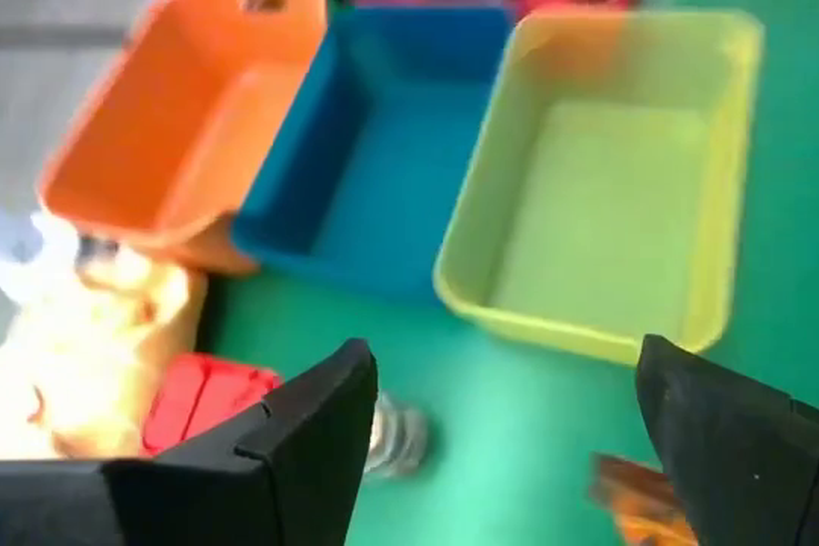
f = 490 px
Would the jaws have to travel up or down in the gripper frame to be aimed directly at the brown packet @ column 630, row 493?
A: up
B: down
B
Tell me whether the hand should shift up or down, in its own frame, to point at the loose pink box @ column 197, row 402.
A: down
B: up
A
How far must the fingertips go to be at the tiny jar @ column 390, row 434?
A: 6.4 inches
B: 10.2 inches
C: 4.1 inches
A
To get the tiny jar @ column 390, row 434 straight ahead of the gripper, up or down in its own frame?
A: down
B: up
A
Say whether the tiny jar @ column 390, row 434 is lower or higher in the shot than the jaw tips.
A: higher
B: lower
B
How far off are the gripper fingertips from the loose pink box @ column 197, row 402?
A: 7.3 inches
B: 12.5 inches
A
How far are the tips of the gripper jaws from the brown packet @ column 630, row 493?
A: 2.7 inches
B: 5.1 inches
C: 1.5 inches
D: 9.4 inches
A
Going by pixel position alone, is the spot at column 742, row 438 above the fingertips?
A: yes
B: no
B
